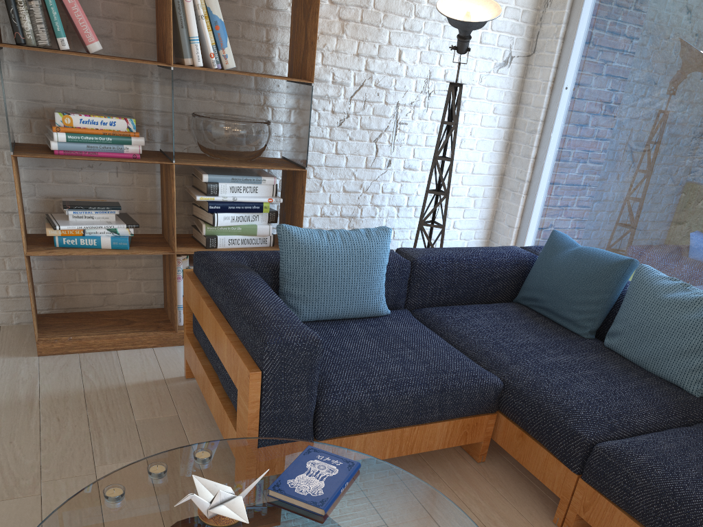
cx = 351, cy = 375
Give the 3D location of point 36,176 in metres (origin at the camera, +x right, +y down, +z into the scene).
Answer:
(-1.53, -0.97, 2.91)

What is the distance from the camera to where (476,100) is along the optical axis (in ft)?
12.2

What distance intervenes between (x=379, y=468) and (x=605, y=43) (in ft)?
9.85

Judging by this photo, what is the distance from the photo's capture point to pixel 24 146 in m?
2.70

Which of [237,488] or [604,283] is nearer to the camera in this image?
[237,488]

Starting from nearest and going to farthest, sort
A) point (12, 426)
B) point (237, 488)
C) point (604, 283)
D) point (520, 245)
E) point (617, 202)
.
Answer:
point (237, 488) → point (12, 426) → point (604, 283) → point (617, 202) → point (520, 245)

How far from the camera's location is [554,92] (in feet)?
11.9

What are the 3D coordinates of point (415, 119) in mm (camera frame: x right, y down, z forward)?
(383, -1539, 3606)

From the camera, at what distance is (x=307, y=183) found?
350 centimetres

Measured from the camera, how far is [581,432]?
2039 millimetres

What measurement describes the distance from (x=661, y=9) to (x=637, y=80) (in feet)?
1.06

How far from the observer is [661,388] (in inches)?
92.1

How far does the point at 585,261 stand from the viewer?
2810 mm

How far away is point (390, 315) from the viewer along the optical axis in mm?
2739

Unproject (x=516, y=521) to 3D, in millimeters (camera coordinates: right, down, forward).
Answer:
(603, 534, 2184)

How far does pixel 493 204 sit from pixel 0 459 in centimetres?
334

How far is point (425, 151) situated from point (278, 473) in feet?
9.12

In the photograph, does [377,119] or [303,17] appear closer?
[303,17]

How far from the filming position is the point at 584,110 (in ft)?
11.5

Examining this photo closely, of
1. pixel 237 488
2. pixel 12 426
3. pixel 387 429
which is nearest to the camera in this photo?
pixel 237 488

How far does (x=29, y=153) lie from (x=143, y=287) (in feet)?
3.12

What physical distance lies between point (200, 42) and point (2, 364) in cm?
175

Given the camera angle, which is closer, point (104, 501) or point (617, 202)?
point (104, 501)
